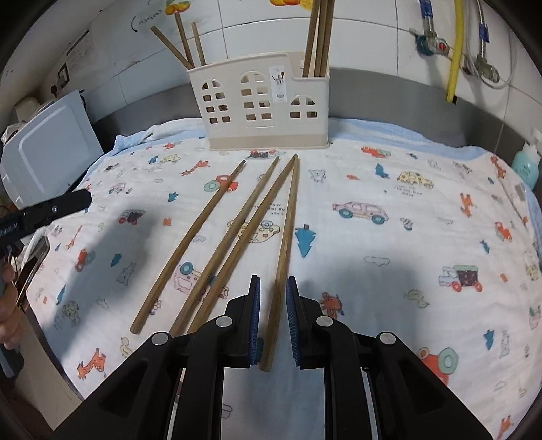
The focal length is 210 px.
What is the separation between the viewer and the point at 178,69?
32.9 centimetres

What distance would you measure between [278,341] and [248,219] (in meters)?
0.115

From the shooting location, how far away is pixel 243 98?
23.8 cm

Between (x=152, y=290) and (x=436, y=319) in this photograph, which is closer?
(x=436, y=319)

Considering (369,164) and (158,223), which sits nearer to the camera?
(158,223)

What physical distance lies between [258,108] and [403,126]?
0.946 ft

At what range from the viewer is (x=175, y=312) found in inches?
5.61

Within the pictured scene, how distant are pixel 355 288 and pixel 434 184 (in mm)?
196

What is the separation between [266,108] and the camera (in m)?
0.246

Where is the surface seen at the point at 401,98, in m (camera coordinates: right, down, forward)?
(0.244, -0.246, 0.273)

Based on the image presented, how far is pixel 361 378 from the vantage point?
48 millimetres

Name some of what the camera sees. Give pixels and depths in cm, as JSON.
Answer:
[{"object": "bench", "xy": [389, 248], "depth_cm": 15.9}]

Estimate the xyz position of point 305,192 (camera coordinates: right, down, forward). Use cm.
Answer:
(3.7, -4.0, 21.7)

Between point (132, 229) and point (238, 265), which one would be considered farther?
point (132, 229)

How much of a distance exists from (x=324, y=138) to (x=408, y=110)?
210 millimetres

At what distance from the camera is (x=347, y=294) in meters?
0.139

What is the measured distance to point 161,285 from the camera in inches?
6.26

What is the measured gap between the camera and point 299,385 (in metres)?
0.102
